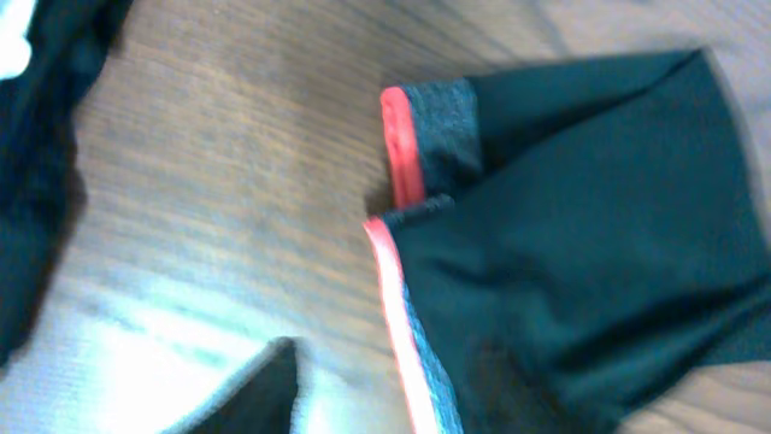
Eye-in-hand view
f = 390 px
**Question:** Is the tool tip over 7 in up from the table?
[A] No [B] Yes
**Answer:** A

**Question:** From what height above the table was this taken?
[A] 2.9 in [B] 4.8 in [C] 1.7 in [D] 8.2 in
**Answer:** D

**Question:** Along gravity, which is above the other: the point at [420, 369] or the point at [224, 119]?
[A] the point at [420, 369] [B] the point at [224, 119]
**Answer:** A

